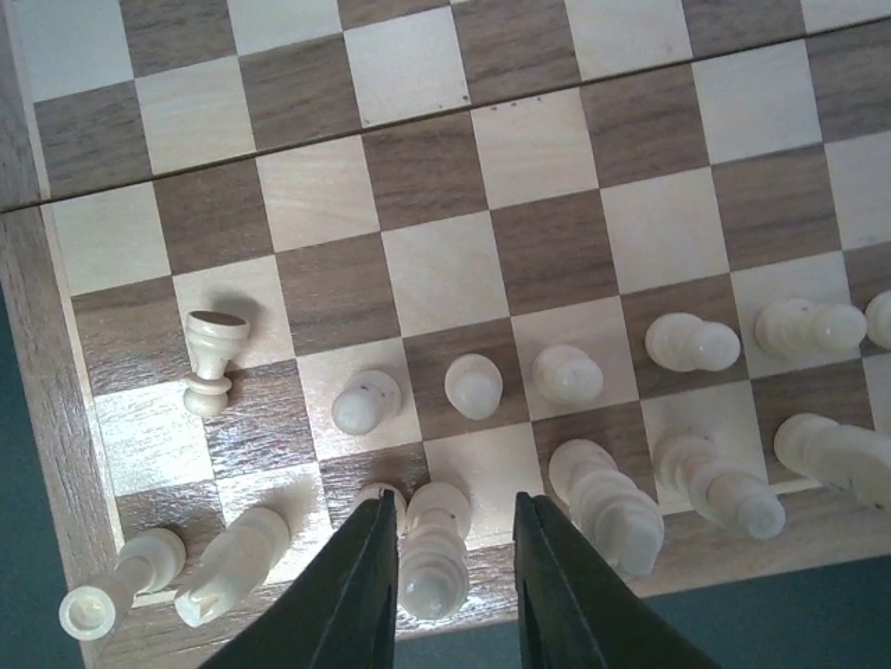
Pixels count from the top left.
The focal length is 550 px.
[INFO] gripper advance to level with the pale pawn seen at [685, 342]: 2 inches
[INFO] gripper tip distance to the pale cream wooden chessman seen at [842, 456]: 4 inches
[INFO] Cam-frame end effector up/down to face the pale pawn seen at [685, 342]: Up
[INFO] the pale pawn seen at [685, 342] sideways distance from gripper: 2 inches right
